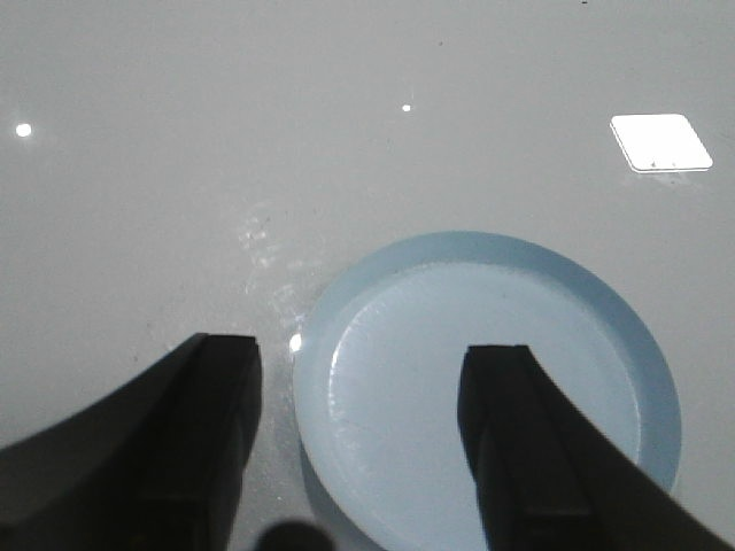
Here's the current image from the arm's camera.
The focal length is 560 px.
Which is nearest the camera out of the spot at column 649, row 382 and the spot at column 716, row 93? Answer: The spot at column 649, row 382.
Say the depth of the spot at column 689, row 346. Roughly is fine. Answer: About 0.31 meters.
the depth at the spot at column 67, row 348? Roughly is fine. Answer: About 0.31 meters.
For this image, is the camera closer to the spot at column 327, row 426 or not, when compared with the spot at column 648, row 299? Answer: Yep.
